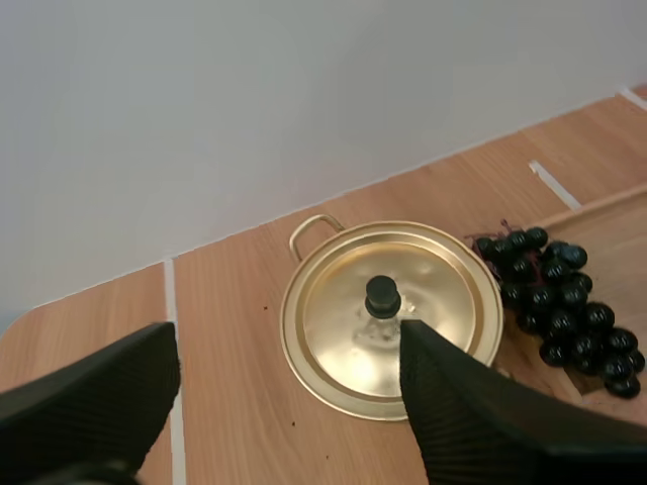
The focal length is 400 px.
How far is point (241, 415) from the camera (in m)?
0.351
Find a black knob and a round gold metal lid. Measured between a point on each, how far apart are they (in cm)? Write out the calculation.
Black knob: at (382, 302), depth ~ 28.4 cm
Round gold metal lid: at (342, 351), depth ~ 29.4 cm
Difference across the image ~ 4.8 cm
Depth difference = 29.4 - 28.4 = 1.0 cm
Total distance = sqrt(difference across the image**2 + depth difference**2) = sqrt(4.8**2 + 1.0**2) = 4.9 cm
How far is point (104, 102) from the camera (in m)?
0.328
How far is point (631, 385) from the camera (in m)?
0.267
